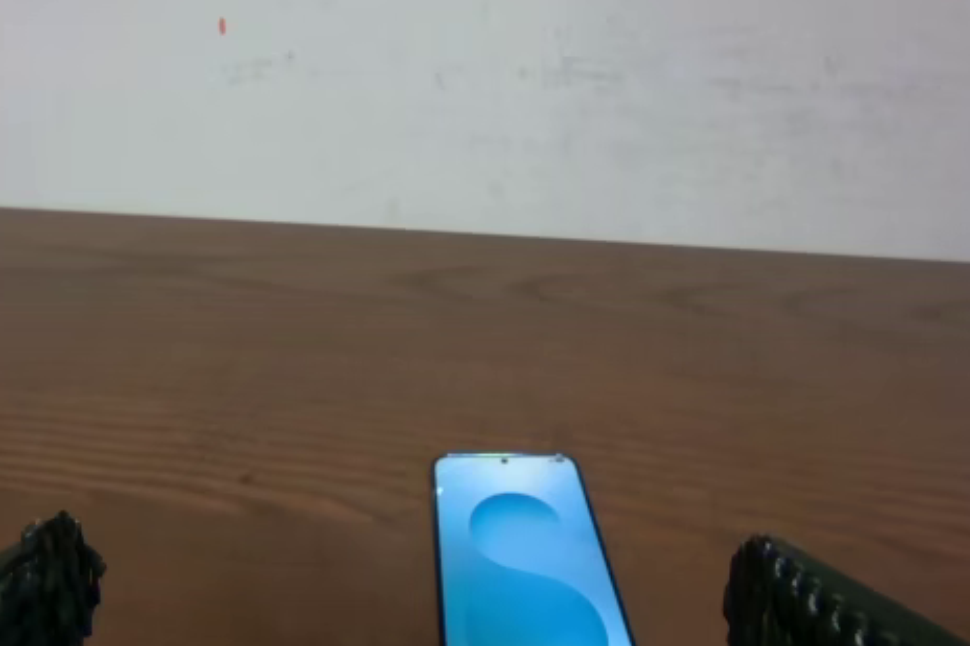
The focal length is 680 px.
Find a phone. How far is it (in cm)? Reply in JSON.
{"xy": [538, 638], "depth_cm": 26.1}
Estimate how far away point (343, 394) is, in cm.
40.7
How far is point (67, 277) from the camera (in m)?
0.52
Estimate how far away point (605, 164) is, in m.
0.58
